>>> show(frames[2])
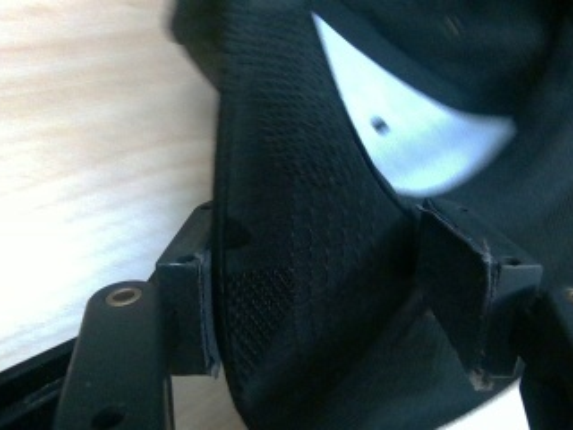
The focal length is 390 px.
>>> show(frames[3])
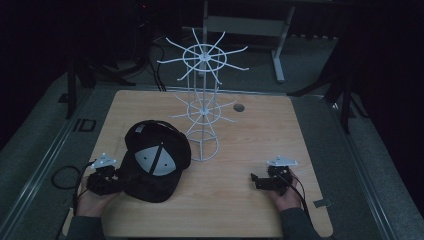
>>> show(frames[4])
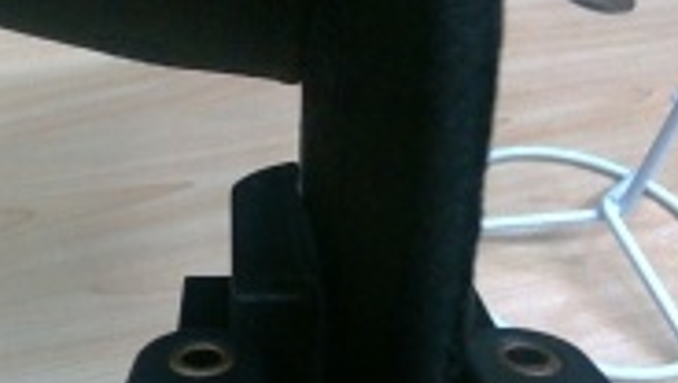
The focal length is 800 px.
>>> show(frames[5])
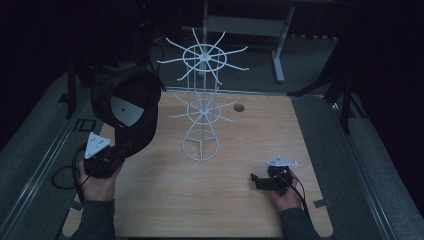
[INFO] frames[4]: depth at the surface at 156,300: 31.0 cm
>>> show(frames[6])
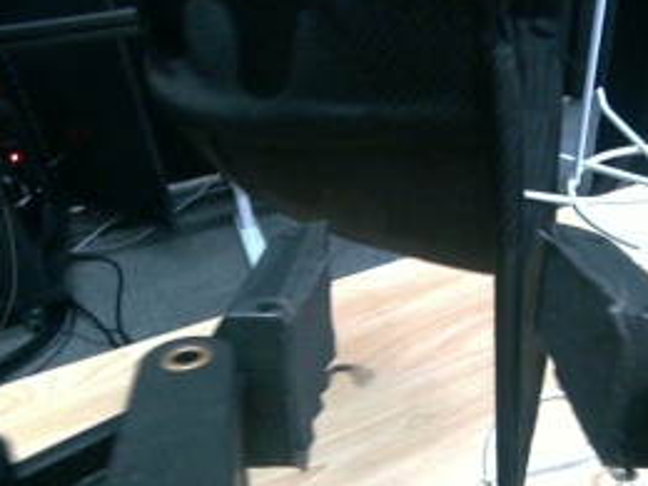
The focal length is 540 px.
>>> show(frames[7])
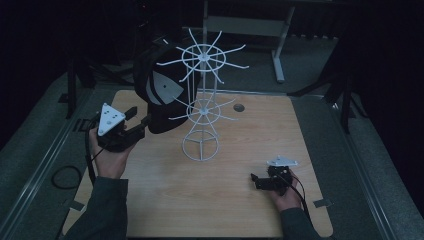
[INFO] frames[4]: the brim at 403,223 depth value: 6.1 cm
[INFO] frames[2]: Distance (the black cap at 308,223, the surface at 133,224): 9.2 cm
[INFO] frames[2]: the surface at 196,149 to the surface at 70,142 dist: 5.3 cm
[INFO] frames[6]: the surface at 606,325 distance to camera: 7.5 cm
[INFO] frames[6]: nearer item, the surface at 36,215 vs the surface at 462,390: the surface at 462,390
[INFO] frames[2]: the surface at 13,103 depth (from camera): 17.2 cm
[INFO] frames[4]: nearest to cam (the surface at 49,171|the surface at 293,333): the surface at 293,333
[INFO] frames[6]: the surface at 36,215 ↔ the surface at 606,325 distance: 171.1 cm
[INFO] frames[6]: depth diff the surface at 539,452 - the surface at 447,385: -6.4 cm
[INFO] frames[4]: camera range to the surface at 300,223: 9.4 cm
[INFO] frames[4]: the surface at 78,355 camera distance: 28.7 cm
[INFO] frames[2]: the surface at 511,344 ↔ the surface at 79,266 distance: 13.9 cm
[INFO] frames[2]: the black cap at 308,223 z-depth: 9.3 cm
